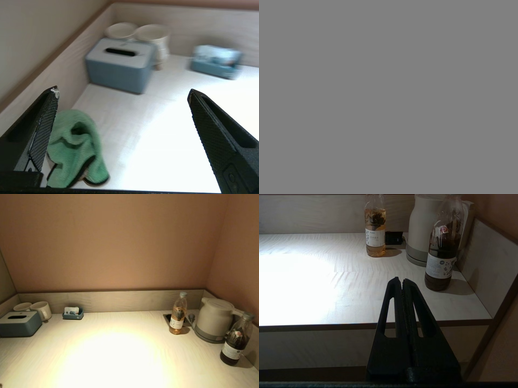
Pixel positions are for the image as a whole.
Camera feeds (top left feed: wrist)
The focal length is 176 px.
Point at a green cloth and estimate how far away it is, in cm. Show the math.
Position in the image: (74, 145)
Edges: (78, 110), (78, 180)
Size in the image = 180 - 110 = 70 px
Physical size ≈ 13.2 cm
Depth = focal length × physical size / size in the image = 176 × 13.2 / 70 = 33.2 cm
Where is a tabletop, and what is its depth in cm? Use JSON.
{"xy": [164, 129], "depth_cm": 39.3}
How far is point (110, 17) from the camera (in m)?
0.54
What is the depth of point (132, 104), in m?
0.45
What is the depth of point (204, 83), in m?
0.48
